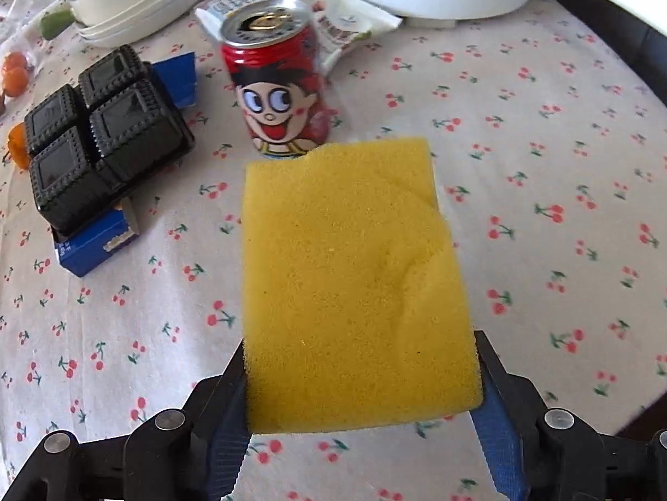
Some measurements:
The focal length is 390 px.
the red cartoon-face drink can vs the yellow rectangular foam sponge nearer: the yellow rectangular foam sponge
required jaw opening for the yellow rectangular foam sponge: 6.2 cm
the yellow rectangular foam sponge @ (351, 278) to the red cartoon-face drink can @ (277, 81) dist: 12.3 cm
